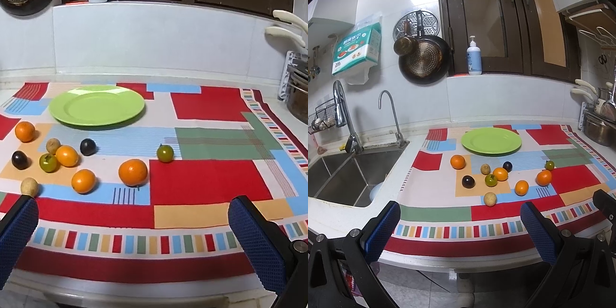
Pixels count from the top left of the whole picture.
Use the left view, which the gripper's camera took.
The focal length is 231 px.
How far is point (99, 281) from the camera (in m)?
0.19
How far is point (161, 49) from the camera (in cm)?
61.5
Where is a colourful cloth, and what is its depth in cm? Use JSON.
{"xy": [209, 181], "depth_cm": 32.8}
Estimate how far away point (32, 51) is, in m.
0.62
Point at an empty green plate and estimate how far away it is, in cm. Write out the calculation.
Pixel: (97, 106)
Endpoints: (48, 106), (145, 106)
Size in the image = 145 - 48 = 97 px
Real size ≈ 22.0 cm
Distance from the camera = focal length × real size / size in the image = 231 × 22.0 / 97 = 52.4 cm
